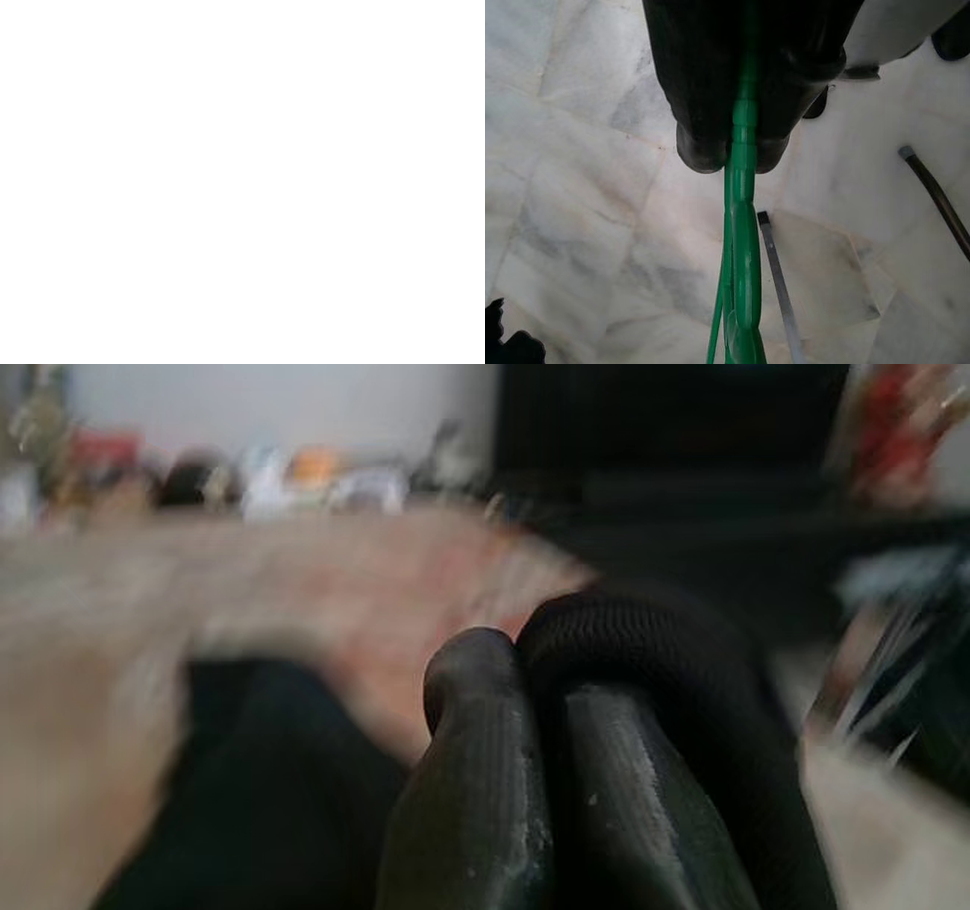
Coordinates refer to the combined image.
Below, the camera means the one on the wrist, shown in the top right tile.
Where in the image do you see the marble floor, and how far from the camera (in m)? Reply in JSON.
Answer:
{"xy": [584, 228], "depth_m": 0.708}

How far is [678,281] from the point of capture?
706mm

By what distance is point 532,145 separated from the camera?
2.254ft

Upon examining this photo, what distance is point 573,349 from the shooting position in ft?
2.575

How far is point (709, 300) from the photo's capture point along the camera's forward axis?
706mm

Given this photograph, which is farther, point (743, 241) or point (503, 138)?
point (503, 138)

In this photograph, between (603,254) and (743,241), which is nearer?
(743,241)

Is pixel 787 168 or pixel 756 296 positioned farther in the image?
pixel 787 168

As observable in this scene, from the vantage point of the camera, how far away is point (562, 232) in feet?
2.353

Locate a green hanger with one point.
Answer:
[742, 265]

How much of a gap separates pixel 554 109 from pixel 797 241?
1.995ft

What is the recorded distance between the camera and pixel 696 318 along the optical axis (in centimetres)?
71.7

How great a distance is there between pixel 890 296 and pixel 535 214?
838 millimetres

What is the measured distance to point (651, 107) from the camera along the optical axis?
0.644 metres

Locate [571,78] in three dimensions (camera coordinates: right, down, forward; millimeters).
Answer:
(-337, -235, 650)

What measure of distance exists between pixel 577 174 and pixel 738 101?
71.2 cm

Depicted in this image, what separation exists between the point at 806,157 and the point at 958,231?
28.9 centimetres

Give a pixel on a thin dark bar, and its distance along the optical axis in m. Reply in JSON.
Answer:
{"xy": [779, 286], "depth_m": 0.526}

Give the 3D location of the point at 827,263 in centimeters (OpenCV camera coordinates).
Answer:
(22.1, 16.8, 65.9)

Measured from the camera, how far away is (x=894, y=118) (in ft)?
1.946
